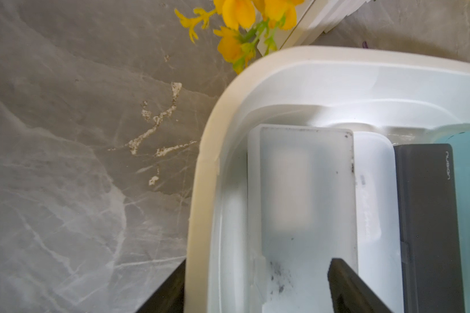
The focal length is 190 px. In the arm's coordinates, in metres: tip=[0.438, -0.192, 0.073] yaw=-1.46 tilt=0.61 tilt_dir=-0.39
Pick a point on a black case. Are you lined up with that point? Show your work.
Black case: pixel (428, 215)
Spot straight below the gripper: (253, 258)
Gap right in the image ≈ 0.191 m
Gap up in the image ≈ 0.003 m
Image right, in the arm's axes = (cos(yaw), sin(yaw)) = (cos(-1.46), sin(-1.46)) = (0.111, -0.994)
Image up, in the arm's axes = (-sin(yaw), cos(yaw)) = (0.994, 0.111)
Move = gap right × image right + gap up × image up = 0.191 × (0.111, -0.994) + 0.003 × (0.994, 0.111) = (0.024, -0.190) m
Target = tip + move = (0.438, -0.192) + (0.024, -0.190) = (0.462, -0.382) m
Distance to move = √(0.024² + (-0.190)²) = 0.192 m
Lined up (within 0.02 m)? 0.192 ≥ 0.02, so no
